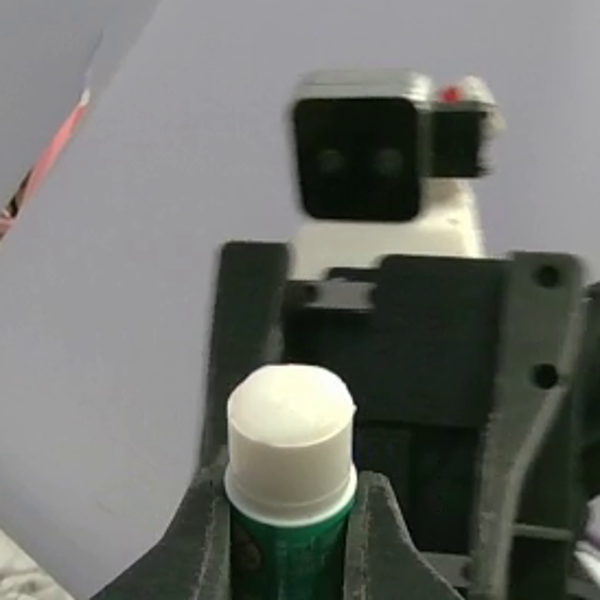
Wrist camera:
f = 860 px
Prompt: Give me the width of the small white cap @ column 292, row 412, please. I need it in inches.
Response: approx. 0.7 in

Prompt: Tell me the distance from the viewpoint to the small white cap @ column 292, row 412. I need it in inches.
Response: approx. 4.6 in

Prompt: Estimate the distance between the camera and the glue stick. I need it in inches.
Response: approx. 4.6 in

Prompt: What distance is there between the small white cap @ column 292, row 412 and the glue stick @ column 292, row 478? I need it in inches.
Response: approx. 0.4 in

